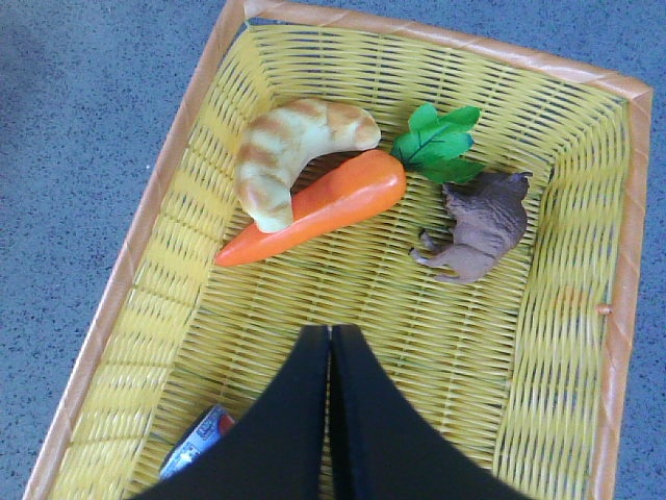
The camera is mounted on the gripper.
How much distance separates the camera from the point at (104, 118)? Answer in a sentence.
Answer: That's 39.7 cm.
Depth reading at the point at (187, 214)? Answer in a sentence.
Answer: I'd estimate 32.9 cm.
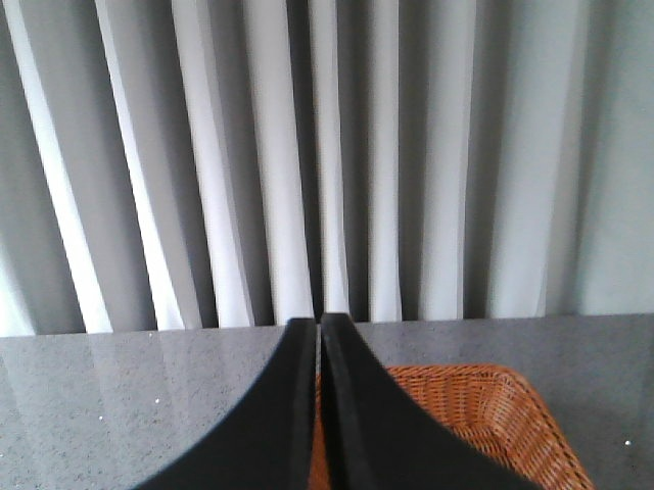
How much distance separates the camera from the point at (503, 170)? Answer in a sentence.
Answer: That's 70.2 cm.
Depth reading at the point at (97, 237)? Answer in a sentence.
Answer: I'd estimate 72.6 cm.
